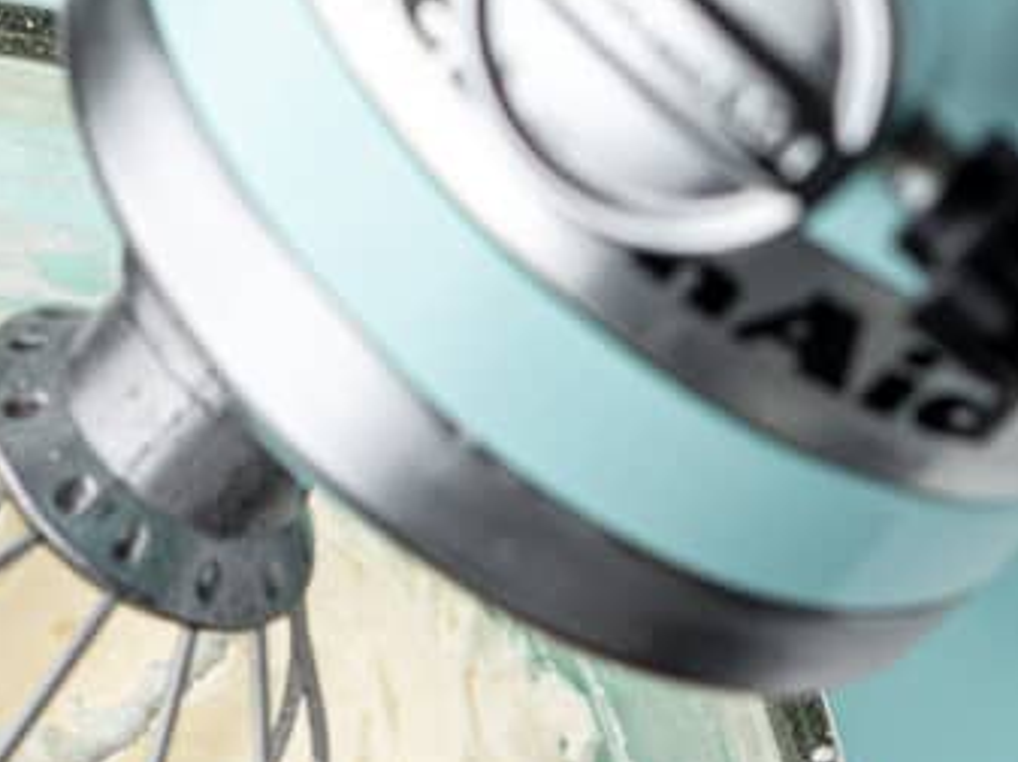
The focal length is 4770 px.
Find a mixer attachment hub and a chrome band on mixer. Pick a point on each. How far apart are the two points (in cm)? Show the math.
Mixer attachment hub: at (143, 464), depth ≈ 51.5 cm
Chrome band on mixer: at (647, 92), depth ≈ 45.7 cm
Gap across the image ≈ 5.7 cm
Depth gap = 51.5 - 45.7 = 5.8 cm
Total distance = √(gap across the image² + depth gap²) = √(5.7² + 5.8²) = 8.1 cm
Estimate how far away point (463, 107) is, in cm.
47.0
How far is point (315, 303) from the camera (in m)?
0.482
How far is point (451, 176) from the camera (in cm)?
47.3
